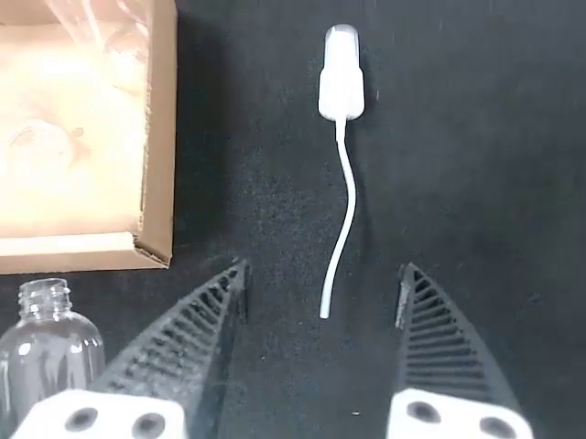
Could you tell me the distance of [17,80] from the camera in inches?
9.07

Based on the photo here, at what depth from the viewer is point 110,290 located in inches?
7.93

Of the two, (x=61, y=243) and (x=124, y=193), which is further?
(x=124, y=193)

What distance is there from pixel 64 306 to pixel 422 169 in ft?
0.585

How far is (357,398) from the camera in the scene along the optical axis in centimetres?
18.4

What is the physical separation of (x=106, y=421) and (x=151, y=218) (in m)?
0.114

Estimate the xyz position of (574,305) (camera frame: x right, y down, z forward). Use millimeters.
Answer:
(130, 40, 188)

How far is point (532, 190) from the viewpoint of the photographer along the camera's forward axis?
0.661 ft

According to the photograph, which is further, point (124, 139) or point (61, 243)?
point (124, 139)

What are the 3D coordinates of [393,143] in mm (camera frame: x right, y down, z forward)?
(54, -37, 211)

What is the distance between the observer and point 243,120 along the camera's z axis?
220 millimetres

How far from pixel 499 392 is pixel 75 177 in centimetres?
20.8

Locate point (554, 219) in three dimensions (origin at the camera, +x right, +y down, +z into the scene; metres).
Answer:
(0.126, 0.002, 0.198)

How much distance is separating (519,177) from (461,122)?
39mm

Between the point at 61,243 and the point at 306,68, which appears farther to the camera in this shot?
the point at 306,68

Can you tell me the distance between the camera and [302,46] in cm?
22.7

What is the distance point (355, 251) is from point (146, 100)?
119mm

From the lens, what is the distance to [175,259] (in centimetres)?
20.4

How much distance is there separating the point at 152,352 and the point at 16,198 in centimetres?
16.6

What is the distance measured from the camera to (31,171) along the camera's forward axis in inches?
8.52

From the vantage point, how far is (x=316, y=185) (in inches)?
8.19
